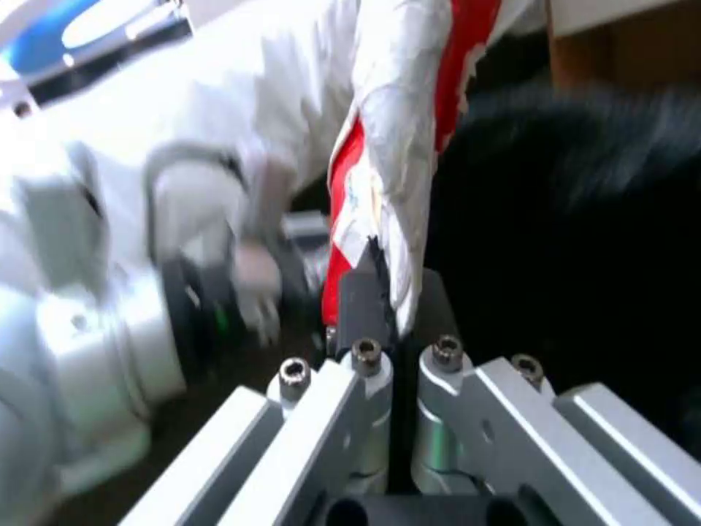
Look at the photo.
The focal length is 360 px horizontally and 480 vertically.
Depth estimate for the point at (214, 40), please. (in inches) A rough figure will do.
Roughly 22 inches.
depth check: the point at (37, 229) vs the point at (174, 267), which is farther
The point at (174, 267) sits farther back.
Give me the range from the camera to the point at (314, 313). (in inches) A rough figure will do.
Maybe 9 inches.
